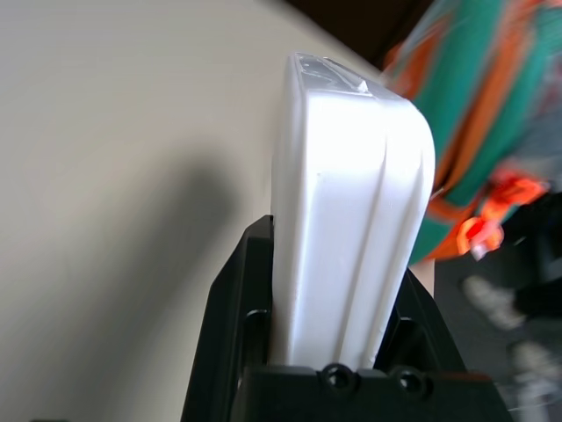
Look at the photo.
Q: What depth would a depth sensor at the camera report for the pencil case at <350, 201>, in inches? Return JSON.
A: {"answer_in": 2.7}
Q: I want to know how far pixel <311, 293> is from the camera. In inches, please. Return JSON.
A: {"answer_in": 3.0}
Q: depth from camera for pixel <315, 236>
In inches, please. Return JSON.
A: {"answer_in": 2.8}
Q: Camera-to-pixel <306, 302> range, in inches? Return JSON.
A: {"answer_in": 3.0}
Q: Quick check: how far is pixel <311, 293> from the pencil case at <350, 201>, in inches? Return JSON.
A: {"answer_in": 0.9}
